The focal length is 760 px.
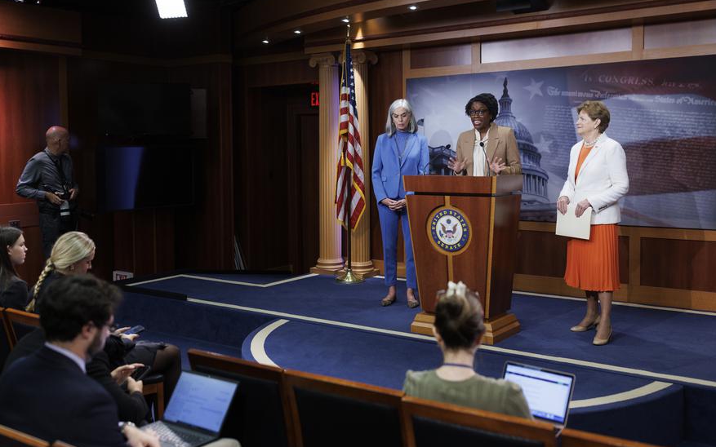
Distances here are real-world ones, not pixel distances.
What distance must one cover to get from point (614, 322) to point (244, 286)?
3252 mm

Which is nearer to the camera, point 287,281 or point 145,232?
point 287,281

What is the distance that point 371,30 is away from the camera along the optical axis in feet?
23.8

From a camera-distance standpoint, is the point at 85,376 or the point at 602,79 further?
the point at 602,79

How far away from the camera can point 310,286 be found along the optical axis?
6.97m

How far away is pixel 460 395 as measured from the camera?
2.18 meters

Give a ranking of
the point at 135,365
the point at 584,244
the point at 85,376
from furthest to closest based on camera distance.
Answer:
the point at 584,244
the point at 135,365
the point at 85,376

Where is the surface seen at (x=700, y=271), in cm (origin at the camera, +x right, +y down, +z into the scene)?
(263, 37, 583)

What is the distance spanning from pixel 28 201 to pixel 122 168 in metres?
1.01

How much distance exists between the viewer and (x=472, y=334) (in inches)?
85.3

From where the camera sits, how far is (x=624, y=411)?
3.63 meters

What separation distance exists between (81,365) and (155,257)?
6936 millimetres

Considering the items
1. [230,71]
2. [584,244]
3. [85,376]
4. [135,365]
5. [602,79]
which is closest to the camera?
[85,376]

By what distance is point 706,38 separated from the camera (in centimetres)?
564

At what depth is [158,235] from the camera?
8970 millimetres

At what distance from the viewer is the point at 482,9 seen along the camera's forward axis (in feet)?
21.4

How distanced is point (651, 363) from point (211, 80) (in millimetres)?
6120

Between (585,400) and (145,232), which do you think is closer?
(585,400)

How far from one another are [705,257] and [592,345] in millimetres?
1669

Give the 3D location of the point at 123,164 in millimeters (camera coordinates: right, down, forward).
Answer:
(-2508, -633, 8127)

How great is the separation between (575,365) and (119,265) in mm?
5996

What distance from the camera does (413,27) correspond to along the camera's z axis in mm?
6974

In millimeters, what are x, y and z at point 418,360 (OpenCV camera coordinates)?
(357, 808, 4487)
